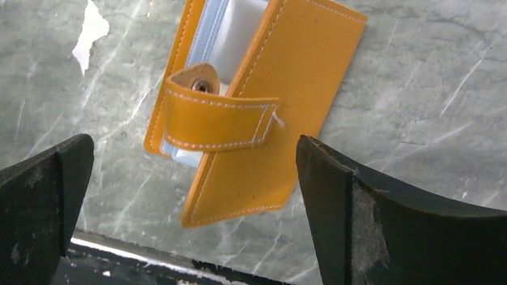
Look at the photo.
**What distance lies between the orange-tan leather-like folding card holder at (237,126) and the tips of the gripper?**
2.4 cm, roughly.

